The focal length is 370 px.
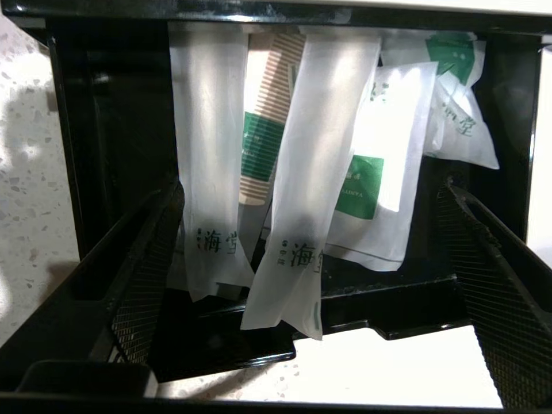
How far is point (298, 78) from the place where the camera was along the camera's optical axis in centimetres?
16.6

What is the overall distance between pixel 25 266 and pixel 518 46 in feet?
0.843

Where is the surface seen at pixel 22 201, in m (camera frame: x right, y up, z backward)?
(-0.118, 0.003, -0.174)

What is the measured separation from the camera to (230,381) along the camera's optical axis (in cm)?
21.4

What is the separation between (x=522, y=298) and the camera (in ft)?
0.255

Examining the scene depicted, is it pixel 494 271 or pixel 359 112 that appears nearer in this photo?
pixel 494 271

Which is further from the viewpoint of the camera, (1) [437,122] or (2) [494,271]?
(1) [437,122]

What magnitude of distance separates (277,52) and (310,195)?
0.070m

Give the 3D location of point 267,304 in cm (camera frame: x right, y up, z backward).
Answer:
(-0.4, -4.1, -15.7)

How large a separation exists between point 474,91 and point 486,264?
0.483 ft

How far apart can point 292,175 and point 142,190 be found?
0.237ft

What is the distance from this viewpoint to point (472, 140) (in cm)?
17.8

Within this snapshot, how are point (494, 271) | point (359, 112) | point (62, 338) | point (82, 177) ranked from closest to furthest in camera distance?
point (62, 338)
point (494, 271)
point (82, 177)
point (359, 112)

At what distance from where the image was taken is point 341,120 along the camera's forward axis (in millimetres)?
163

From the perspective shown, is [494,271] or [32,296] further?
[32,296]

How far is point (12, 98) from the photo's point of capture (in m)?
0.169

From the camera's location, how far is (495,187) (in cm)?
20.0

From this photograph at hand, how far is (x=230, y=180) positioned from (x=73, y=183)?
0.068 m

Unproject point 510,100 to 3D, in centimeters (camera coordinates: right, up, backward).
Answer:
(11.8, 5.4, -18.8)

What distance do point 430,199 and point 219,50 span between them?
5.37 inches

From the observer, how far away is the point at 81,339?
2.61 inches

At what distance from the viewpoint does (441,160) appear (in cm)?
20.5

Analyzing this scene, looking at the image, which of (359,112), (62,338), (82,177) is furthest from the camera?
(359,112)
